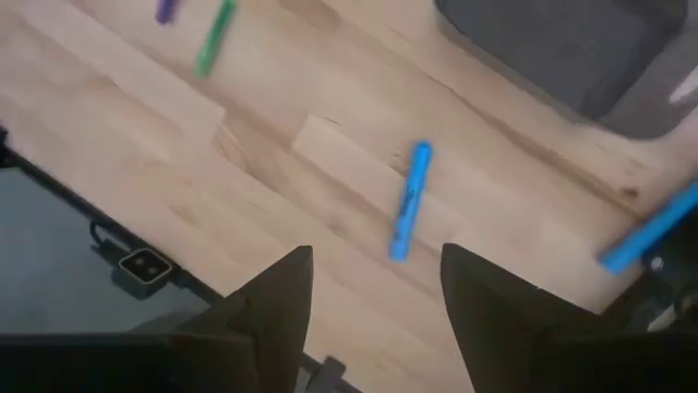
With the gripper as reference, the light blue marker seen at [416, 185] sits to the right.
The light blue marker seen at [416, 185] has a depth from the camera of three hundred forty-five millimetres.
